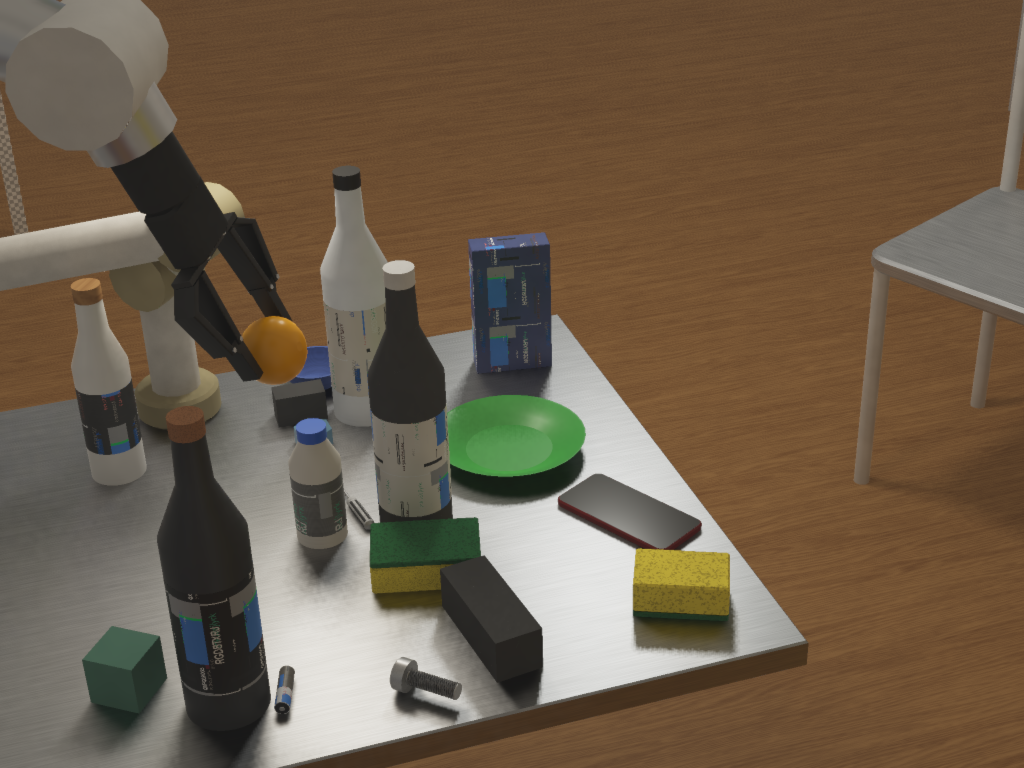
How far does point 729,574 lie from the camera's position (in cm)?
149.9

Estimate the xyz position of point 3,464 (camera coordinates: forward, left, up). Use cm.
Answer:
(177.4, 57.2, -9.0)

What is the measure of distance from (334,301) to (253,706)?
20.54 inches

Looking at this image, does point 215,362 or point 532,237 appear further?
point 215,362

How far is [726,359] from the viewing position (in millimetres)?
3305

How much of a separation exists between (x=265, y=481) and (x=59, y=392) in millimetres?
1674

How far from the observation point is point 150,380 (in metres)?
1.859

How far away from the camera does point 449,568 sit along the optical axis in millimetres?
1507

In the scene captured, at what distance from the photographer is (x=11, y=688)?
1443 mm

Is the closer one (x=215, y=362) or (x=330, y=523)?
(x=330, y=523)

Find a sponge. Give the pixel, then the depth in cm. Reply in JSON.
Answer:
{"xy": [681, 584], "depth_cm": 148.5}

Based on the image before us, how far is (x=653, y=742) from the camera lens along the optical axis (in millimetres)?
2319

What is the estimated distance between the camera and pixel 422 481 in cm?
157.3

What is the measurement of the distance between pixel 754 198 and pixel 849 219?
0.259m

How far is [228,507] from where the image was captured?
51.50 inches

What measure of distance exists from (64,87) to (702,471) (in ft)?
6.267

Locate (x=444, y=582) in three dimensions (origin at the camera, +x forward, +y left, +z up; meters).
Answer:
(1.504, 0.064, -0.189)

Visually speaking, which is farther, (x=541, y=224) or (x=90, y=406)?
(x=541, y=224)

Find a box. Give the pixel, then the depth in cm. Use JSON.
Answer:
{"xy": [510, 302], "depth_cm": 188.0}
